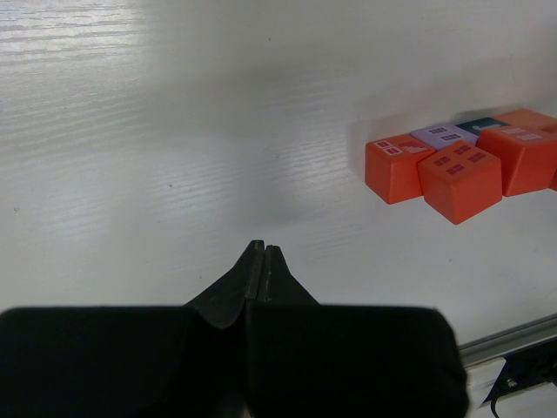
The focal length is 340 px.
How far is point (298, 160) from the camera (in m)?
0.206
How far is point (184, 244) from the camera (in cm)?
21.4
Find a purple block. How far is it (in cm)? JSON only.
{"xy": [438, 137], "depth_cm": 20.6}
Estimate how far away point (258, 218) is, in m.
0.219
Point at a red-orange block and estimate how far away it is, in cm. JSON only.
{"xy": [526, 150], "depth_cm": 17.2}
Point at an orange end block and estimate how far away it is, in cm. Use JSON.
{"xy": [520, 117], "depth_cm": 22.0}
